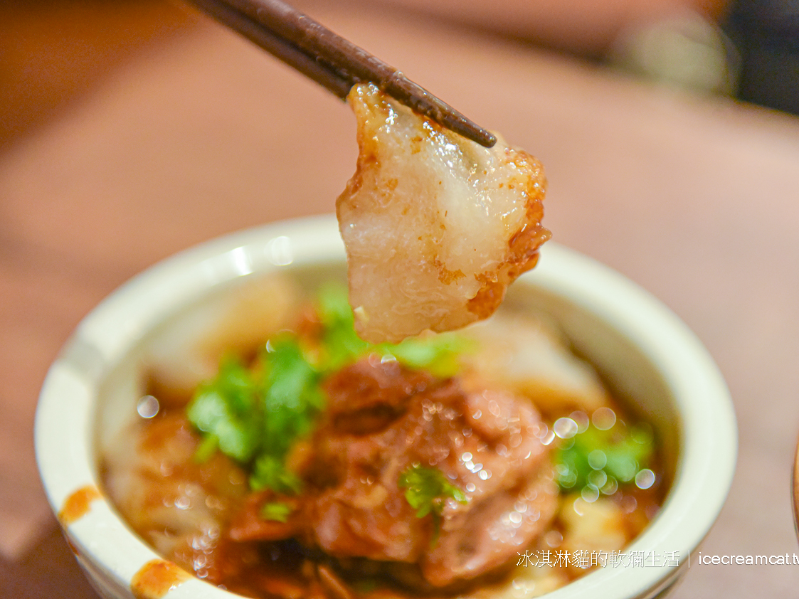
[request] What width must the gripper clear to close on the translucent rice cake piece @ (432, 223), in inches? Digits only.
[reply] 1.4
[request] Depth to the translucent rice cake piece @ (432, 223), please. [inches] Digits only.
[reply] 6.9
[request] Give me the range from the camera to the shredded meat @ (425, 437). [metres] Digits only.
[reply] 0.190
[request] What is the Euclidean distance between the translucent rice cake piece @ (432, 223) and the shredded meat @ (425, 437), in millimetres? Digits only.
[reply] 41
